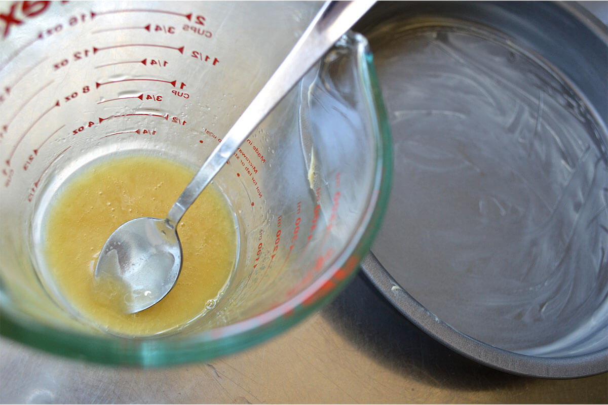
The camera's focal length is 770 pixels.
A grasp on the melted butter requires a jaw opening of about 0.08m.
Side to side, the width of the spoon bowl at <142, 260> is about 0.03m.
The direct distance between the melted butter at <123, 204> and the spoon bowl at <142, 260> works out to 0.03m.
